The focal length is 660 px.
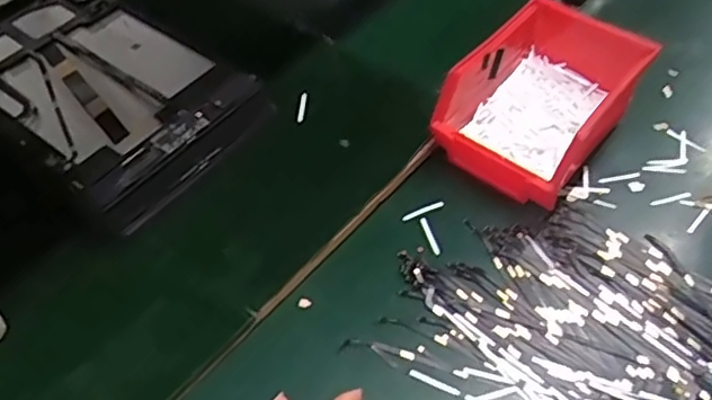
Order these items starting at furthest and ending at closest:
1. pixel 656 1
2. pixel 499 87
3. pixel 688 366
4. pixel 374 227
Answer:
1. pixel 656 1
2. pixel 499 87
3. pixel 374 227
4. pixel 688 366

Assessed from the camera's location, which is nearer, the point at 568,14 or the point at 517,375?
the point at 517,375

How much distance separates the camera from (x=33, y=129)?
0.496 meters

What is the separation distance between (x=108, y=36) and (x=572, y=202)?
401mm

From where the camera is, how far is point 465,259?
1.492 ft

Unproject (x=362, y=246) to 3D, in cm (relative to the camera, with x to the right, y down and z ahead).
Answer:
(0.4, 3.2, 46.0)

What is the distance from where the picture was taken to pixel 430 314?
43.0 centimetres

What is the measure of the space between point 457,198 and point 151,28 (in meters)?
0.299

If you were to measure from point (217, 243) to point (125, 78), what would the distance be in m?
0.156

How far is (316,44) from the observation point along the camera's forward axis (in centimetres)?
63.5

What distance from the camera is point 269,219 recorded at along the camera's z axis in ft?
1.619

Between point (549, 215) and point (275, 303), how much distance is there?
20.0 centimetres

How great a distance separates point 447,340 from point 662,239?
6.82 inches

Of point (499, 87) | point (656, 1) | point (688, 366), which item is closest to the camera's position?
point (688, 366)

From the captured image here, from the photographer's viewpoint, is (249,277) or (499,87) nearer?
(249,277)

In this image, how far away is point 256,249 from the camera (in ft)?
1.582

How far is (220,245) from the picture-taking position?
48.1 cm

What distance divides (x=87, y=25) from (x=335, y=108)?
22.7cm

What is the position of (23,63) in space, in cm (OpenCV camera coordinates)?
(-27.0, -11.1, 54.8)

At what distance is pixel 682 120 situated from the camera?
517 millimetres

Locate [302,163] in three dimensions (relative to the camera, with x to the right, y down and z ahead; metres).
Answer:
(-0.041, -0.028, 0.516)

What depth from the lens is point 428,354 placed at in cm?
41.5

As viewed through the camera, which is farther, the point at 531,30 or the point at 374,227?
the point at 531,30
